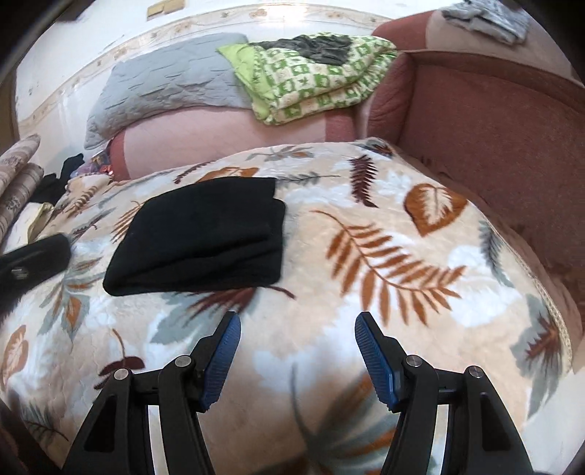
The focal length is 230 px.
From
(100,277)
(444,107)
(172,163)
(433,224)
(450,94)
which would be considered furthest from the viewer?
(172,163)

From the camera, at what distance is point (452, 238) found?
0.819 feet

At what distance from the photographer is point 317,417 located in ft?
0.398

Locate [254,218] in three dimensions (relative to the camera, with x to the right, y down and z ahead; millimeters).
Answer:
(-39, -40, 215)

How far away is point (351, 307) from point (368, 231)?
11.7 centimetres

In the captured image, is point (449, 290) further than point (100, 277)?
No

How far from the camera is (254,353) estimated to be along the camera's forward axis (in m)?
0.159

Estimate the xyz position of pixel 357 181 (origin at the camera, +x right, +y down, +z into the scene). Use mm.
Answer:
(112, -139, 378)

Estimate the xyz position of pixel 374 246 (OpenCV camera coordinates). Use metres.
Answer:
(0.091, -0.015, 0.244)

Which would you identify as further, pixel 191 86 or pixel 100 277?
pixel 191 86

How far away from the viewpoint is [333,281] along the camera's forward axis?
20.5 centimetres

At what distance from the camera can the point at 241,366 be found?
15.1 cm

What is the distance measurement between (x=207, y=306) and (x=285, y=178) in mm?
269

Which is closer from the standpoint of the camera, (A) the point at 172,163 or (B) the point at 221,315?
(B) the point at 221,315

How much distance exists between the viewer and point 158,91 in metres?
0.417

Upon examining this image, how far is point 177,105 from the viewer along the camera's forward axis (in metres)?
0.472

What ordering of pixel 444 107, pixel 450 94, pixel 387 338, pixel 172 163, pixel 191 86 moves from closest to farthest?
pixel 387 338 < pixel 450 94 < pixel 444 107 < pixel 191 86 < pixel 172 163

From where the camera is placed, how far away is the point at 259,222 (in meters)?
0.210

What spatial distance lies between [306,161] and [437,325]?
407 mm

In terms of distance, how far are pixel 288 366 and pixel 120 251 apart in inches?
8.71

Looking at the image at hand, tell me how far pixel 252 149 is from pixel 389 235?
0.482 metres

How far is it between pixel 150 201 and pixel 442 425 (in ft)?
1.273

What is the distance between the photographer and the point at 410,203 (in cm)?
31.9
